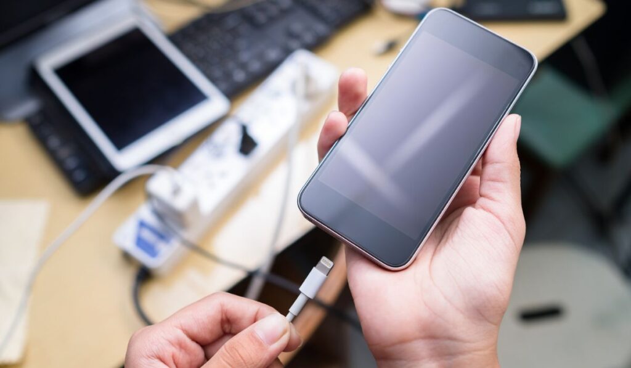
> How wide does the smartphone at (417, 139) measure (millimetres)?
Roughly 65 mm.
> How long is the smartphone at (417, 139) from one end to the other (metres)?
Roughly 0.133 m.
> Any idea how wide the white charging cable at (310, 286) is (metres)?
Roughly 0.009 m.
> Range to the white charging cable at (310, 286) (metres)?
Roughly 0.384 m.
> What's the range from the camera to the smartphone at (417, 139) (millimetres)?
Roughly 409 mm.
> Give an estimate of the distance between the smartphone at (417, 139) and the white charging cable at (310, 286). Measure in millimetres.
Roughly 96 mm.
